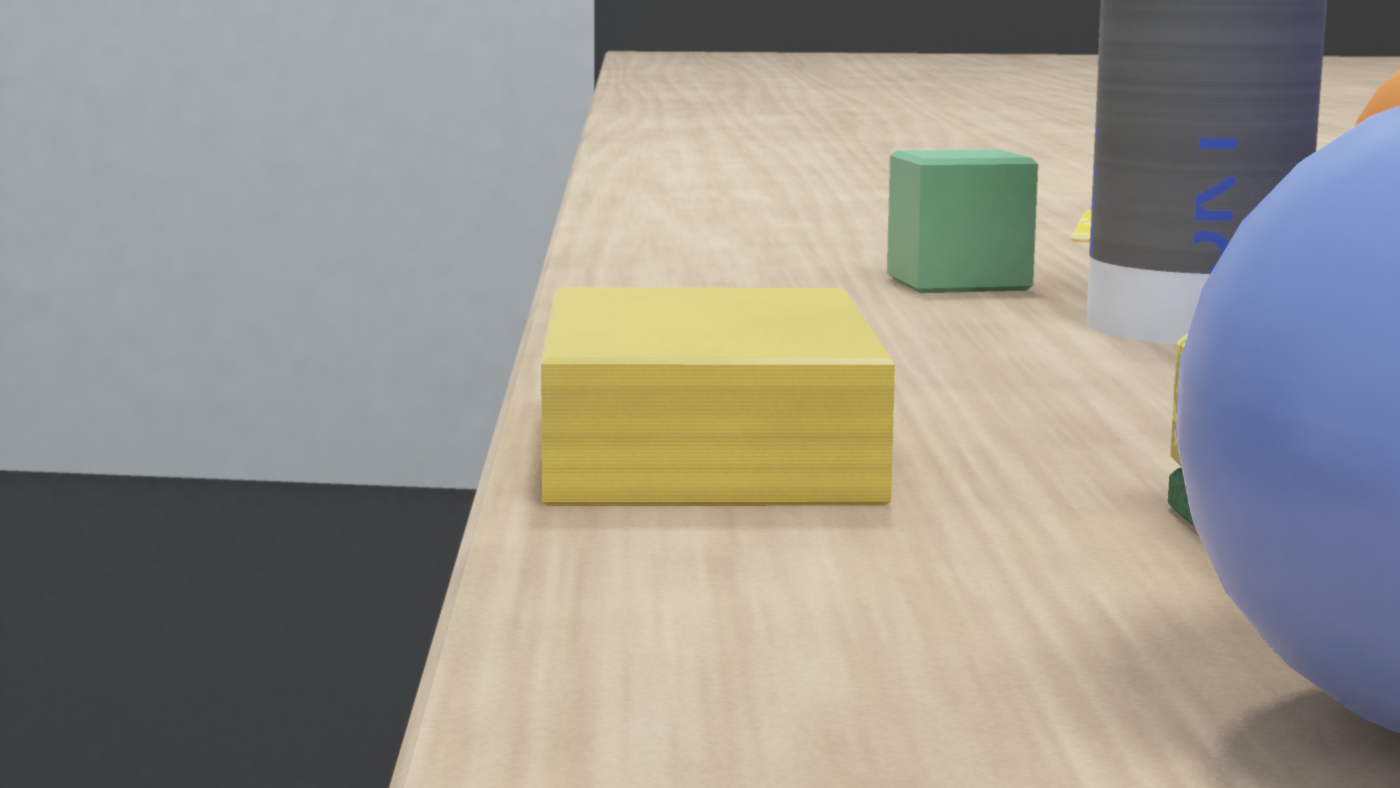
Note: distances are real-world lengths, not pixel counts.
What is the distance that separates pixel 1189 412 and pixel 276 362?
3354 mm

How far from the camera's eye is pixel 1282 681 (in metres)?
0.228

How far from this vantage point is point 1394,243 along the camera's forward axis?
183 mm

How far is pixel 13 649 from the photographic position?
2.651 metres

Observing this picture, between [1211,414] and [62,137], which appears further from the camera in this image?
[62,137]

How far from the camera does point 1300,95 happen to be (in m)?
0.422

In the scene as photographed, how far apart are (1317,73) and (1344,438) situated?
0.865ft

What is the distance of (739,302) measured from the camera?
34.2 centimetres

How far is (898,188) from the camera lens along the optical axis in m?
0.502

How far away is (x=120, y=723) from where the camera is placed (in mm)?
2399

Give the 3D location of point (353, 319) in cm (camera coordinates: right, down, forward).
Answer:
(-57.7, -12.4, 343.8)

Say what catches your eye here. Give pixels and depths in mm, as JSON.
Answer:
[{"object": "box", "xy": [714, 399], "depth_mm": 295}]

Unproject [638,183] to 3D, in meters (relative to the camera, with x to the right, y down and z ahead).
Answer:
(-0.022, -0.074, 0.728)

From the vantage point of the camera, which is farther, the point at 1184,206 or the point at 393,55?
the point at 393,55

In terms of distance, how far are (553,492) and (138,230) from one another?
330.0cm

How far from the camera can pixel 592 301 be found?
13.44 inches

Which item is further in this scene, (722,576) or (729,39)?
(729,39)

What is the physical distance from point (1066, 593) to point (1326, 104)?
984mm
